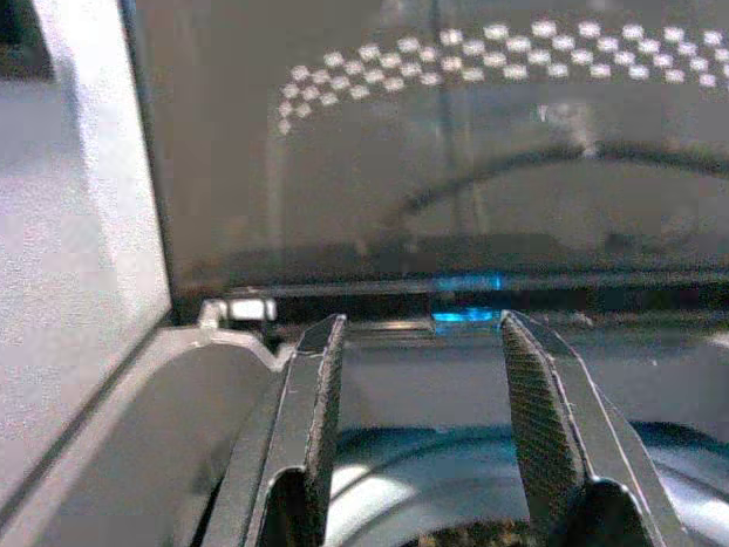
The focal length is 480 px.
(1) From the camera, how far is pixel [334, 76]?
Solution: 25 cm.
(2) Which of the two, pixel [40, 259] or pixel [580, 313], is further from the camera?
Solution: Pixel [40, 259].
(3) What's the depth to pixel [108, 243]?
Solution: 49 cm.
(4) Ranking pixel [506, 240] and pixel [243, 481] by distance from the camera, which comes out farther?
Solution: Pixel [506, 240].
